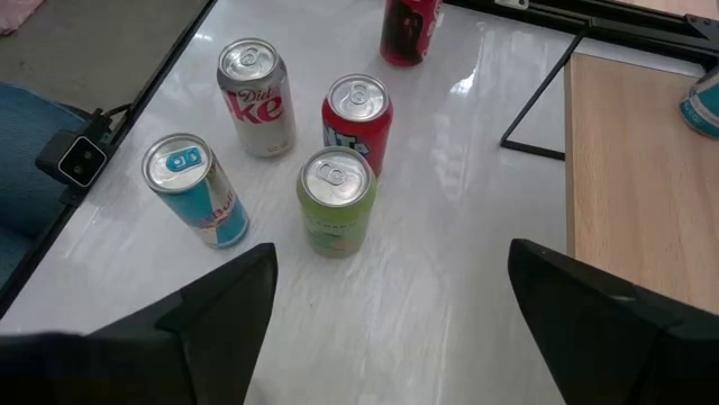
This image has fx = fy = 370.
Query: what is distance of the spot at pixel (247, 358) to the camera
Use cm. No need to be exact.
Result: 9 centimeters.
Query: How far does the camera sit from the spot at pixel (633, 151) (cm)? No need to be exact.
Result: 29 centimeters.
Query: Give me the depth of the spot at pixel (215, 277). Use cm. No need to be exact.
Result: 8 centimeters.
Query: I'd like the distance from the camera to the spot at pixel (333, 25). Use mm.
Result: 534 millimeters.
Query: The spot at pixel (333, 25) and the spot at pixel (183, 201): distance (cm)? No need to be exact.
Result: 38 centimeters.
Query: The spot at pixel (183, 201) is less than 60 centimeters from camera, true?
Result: Yep.
